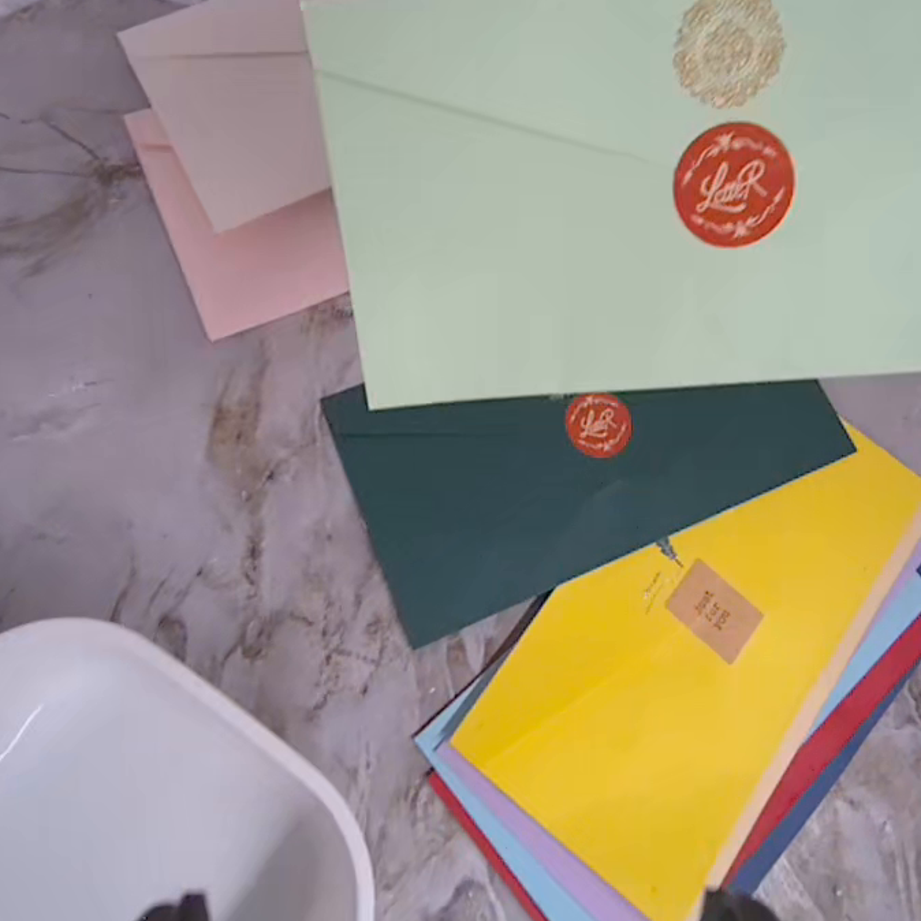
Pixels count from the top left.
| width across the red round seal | 3.0 centimeters. |
